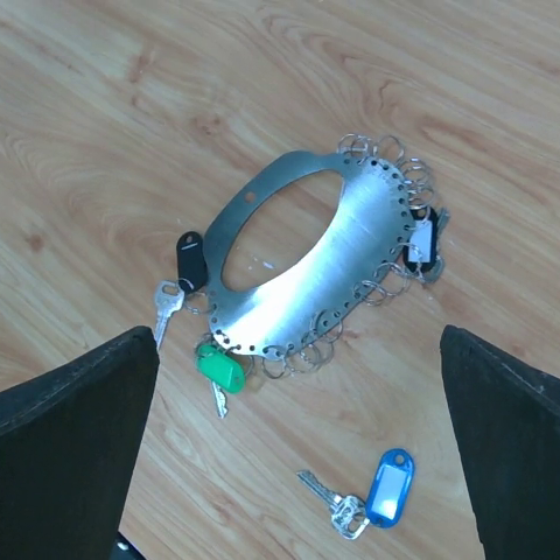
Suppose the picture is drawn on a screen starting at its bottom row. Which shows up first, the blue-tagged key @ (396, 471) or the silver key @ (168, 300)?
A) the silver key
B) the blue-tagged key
B)
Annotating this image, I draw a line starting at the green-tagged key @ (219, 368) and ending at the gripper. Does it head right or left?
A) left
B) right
B)
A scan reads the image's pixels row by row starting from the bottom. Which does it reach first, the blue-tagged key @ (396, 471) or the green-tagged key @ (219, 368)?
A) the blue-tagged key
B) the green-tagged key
A)
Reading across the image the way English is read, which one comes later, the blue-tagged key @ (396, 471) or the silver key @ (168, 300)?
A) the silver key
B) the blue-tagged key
B)
